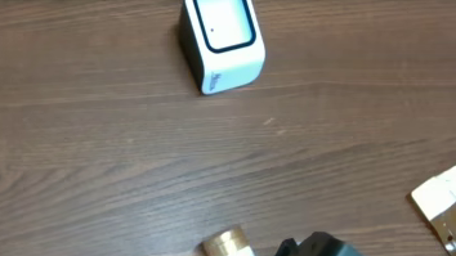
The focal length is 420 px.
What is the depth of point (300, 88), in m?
0.61
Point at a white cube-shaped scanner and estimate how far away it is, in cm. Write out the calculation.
Position in the image: (220, 37)
Opposite edges: (182, 44), (256, 23)
Size in the image = √((256 − 182)² + (44 − 23)²) = 77 px
True size ≈ 10.1 cm
Depth = focal length × true size / size in the image = 420 × 10.1 / 77 = 55.1 cm
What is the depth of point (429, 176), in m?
0.60
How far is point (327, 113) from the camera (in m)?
0.61
